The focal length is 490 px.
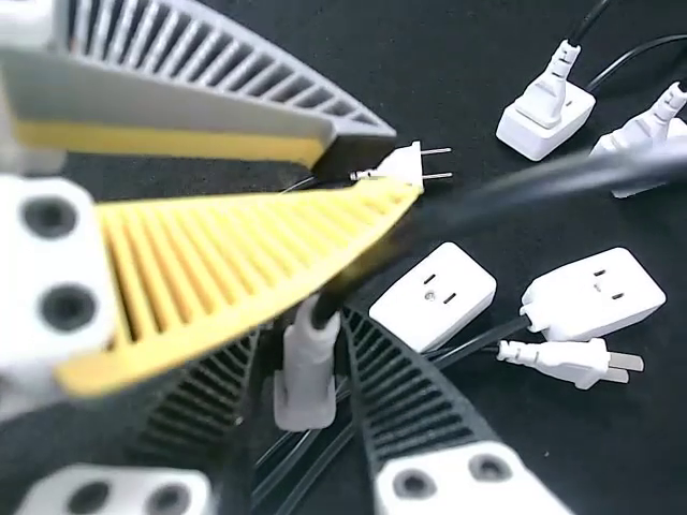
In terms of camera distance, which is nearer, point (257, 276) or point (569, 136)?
point (257, 276)

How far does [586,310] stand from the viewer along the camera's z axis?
0.196m

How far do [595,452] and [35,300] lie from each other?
0.199 meters

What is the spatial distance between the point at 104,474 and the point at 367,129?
0.075 metres

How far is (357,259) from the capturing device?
0.274 ft

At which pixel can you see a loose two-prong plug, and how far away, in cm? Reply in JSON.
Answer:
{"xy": [570, 359], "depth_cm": 18.9}

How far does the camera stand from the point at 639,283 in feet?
0.657

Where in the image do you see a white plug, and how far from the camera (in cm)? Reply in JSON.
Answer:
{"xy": [305, 370], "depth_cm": 10.9}

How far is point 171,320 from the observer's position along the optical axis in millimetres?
65

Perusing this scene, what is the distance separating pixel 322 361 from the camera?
0.356 ft

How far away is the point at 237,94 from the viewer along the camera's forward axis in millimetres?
87

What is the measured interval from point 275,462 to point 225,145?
134 mm

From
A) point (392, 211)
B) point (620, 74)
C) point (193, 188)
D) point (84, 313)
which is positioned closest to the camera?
point (84, 313)

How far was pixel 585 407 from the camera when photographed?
195 mm

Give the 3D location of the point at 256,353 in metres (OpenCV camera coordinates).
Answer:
(-0.018, 0.023, 0.107)

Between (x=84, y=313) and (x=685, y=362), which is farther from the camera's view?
(x=685, y=362)

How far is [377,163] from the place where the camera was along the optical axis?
0.110m

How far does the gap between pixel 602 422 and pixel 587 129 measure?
16.2 cm

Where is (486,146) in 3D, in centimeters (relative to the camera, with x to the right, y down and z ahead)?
(8.3, -5.8, 27.1)
